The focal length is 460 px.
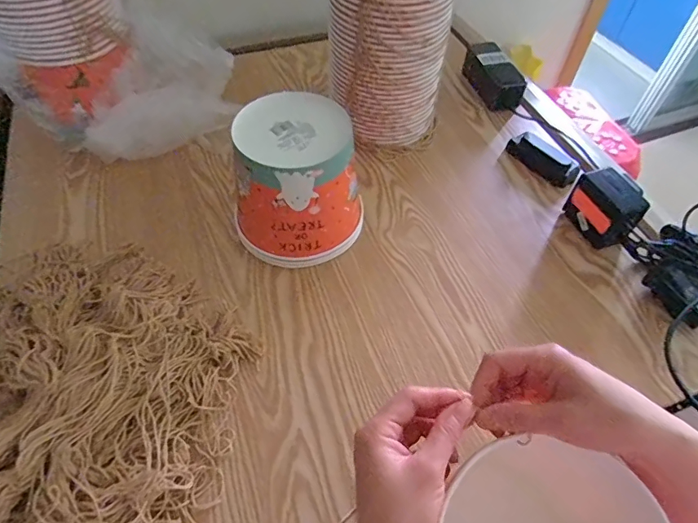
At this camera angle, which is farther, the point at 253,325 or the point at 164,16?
the point at 164,16

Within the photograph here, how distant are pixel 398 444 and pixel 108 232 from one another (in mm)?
473

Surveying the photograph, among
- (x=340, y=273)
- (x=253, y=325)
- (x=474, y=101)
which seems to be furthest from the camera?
(x=474, y=101)

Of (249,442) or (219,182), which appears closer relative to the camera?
(249,442)

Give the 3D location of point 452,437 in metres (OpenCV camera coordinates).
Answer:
(0.068, 0.115, 0.298)

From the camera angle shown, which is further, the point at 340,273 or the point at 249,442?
the point at 340,273

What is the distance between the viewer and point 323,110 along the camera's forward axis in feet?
1.718

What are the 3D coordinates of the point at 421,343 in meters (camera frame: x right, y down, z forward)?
(0.081, 0.092, 0.511)

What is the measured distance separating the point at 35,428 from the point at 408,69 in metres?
0.569

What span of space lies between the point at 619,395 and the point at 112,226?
0.583 metres

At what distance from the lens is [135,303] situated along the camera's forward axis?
18.44 inches

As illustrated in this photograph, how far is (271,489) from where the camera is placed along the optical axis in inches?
16.58

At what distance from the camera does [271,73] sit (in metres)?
0.821

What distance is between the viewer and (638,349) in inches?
20.16

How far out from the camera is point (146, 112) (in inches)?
25.77

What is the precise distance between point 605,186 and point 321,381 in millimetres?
415

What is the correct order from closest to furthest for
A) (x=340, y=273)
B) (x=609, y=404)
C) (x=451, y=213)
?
(x=609, y=404) → (x=340, y=273) → (x=451, y=213)

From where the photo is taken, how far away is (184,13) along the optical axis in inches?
33.63

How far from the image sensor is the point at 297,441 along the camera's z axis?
446mm

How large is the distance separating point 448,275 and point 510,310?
8.4 centimetres

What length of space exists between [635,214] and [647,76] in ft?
7.462

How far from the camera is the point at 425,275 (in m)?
0.565

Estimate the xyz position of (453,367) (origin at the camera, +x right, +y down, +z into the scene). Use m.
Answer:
(0.113, 0.115, 0.493)
